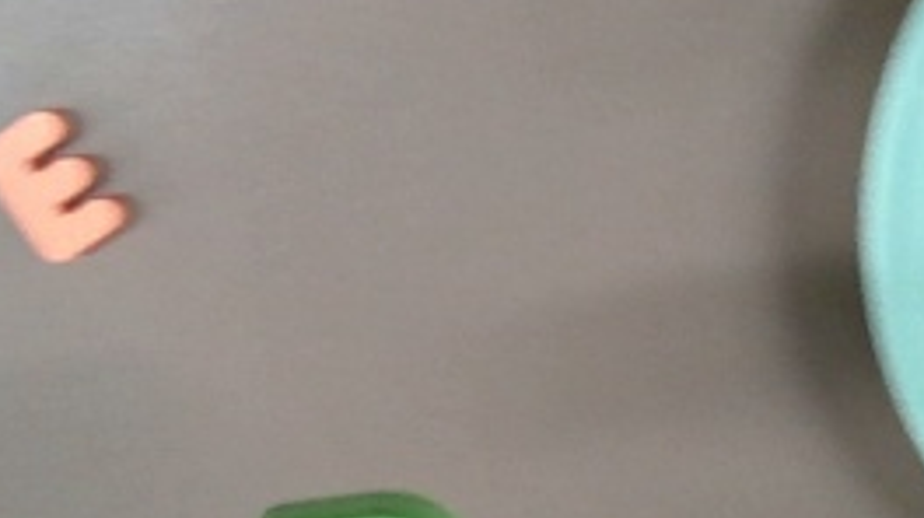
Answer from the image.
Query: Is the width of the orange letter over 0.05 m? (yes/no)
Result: no
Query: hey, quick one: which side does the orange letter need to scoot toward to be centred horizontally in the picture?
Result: right
